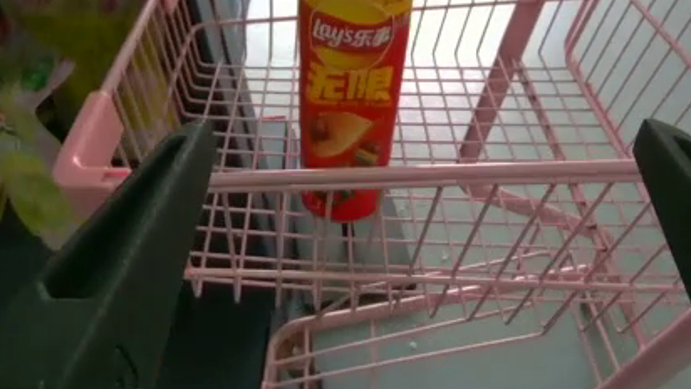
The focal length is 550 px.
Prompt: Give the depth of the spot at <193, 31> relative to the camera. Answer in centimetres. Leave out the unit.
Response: 53.6

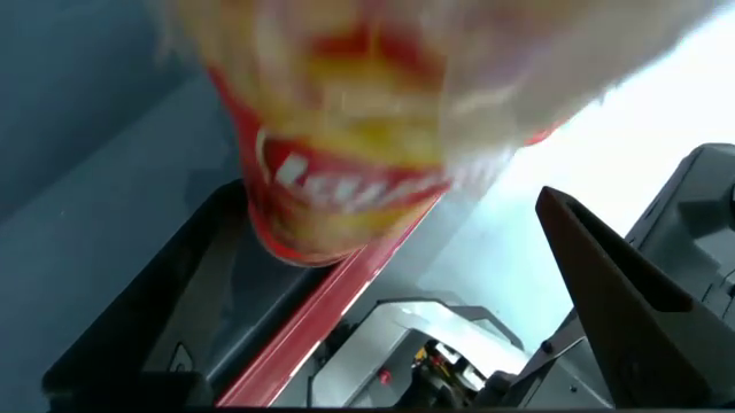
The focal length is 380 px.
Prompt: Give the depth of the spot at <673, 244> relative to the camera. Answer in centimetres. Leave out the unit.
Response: 38.4

